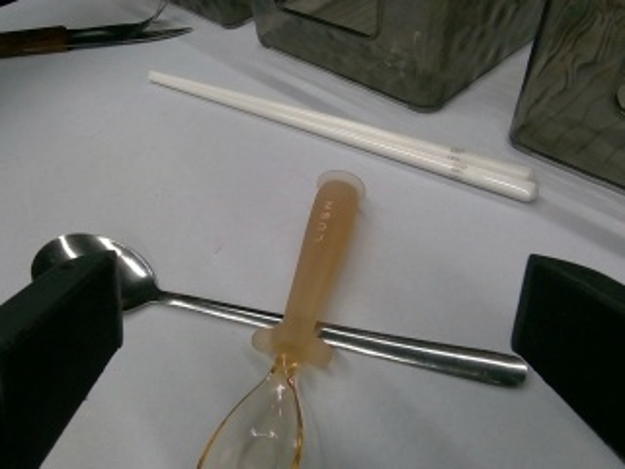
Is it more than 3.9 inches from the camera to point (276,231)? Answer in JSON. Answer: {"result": true}
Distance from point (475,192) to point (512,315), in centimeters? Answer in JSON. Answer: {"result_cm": 5.9}
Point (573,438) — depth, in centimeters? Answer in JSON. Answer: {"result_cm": 12.3}
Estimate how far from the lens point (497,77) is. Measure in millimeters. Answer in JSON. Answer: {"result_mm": 239}
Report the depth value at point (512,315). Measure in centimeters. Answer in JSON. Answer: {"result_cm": 14.9}
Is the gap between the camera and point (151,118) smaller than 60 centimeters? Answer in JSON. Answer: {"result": true}
